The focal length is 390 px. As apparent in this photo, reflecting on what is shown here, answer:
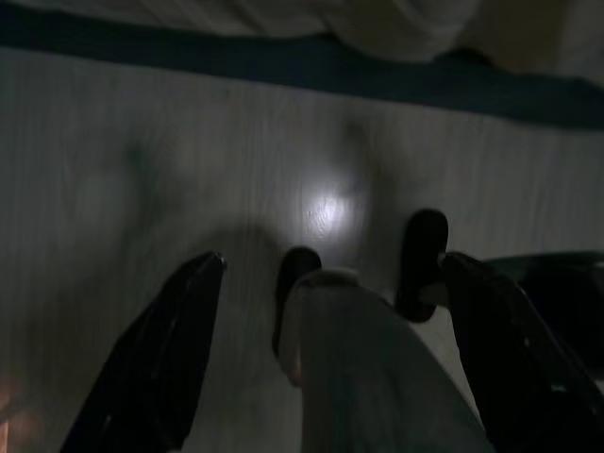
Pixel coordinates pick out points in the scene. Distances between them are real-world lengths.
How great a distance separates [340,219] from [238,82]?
26.2cm

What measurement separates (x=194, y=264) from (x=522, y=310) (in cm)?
7.5

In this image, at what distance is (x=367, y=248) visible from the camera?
62.9cm

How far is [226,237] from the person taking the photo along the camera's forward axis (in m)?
0.599

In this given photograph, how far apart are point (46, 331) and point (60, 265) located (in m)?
0.104

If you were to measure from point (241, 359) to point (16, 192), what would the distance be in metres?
0.420

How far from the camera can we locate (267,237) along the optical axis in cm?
60.7

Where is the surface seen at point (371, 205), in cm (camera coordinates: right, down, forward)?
(10.7, -3.3, 62.4)

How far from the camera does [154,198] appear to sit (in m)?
0.579

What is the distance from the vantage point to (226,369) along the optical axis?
0.613m

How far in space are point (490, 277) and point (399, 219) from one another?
21.85 inches

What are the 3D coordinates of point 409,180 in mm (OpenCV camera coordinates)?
(169, -73, 628)

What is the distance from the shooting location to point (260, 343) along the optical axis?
2.019 ft

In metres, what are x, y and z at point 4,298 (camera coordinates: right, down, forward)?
(-0.449, 0.109, 0.568)

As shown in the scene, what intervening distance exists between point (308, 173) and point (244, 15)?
0.274 m

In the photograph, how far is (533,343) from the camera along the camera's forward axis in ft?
0.233

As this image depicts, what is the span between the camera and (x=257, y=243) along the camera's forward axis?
1.988 ft

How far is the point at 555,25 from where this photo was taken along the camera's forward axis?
12.15 inches
